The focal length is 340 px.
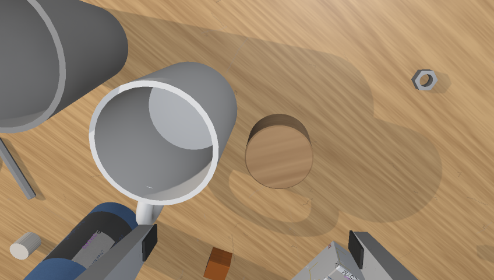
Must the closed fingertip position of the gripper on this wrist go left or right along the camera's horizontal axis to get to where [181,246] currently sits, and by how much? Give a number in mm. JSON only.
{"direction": "left", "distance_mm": 59}

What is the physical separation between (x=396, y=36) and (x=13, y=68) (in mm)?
242

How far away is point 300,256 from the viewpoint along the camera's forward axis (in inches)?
11.31

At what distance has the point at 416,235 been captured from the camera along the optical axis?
0.271 meters

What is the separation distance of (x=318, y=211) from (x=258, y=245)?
0.060 meters

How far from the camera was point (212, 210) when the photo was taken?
0.280m

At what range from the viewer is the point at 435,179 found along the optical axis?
254 millimetres

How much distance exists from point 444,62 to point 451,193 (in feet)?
0.328

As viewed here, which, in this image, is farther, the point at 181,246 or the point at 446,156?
the point at 181,246

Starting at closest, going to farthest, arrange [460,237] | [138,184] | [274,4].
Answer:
[138,184], [274,4], [460,237]

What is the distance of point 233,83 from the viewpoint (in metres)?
0.243

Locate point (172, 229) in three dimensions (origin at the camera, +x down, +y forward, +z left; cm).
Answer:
(7.7, 29.0, 6.4)

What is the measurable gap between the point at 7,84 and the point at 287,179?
0.591 feet

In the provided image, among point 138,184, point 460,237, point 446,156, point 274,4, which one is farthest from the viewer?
point 460,237

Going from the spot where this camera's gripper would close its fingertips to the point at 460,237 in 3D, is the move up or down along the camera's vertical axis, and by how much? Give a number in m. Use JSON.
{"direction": "down", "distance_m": 0.035}

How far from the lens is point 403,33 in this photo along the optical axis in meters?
0.222

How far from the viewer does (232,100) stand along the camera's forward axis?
9.18 inches

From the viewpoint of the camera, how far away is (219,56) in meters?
0.238

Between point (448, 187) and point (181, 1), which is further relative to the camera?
point (448, 187)

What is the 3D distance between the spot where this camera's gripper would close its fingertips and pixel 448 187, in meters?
0.182

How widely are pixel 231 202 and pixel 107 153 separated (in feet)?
0.386

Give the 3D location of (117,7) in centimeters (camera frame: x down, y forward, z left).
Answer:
(-9.2, 23.3, 8.9)

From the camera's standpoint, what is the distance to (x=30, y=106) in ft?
0.628

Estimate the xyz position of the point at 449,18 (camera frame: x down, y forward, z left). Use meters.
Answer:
(-0.078, 0.217, -0.131)

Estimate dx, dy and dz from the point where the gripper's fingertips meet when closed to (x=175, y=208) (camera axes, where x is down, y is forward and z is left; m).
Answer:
(0.014, 0.130, 0.062)

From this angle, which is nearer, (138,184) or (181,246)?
(138,184)

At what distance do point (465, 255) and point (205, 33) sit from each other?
0.268m
